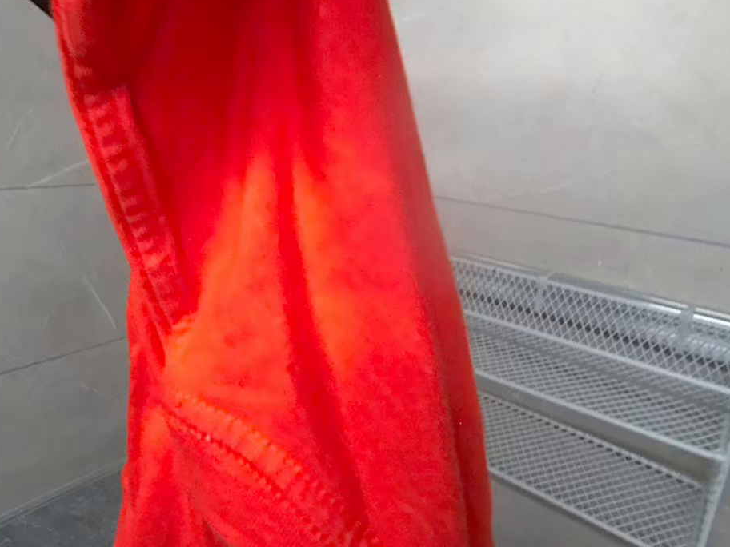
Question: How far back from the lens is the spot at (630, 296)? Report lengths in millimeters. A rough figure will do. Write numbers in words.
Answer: four hundred ninety-seven millimetres

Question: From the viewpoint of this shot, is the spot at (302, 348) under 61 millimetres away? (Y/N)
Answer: N

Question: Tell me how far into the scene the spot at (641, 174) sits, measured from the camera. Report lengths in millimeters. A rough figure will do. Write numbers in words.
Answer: four hundred seventy-seven millimetres

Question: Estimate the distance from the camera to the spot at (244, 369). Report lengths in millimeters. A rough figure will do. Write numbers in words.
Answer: one hundred twenty-six millimetres

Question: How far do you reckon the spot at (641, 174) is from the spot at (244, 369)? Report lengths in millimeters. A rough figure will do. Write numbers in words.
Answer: four hundred forty-one millimetres

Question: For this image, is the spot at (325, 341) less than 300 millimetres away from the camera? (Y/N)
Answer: Y

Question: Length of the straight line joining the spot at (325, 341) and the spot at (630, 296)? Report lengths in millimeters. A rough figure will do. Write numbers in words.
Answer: four hundred thirty-one millimetres

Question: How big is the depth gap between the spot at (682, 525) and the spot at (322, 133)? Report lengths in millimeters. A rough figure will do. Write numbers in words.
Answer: three hundred six millimetres

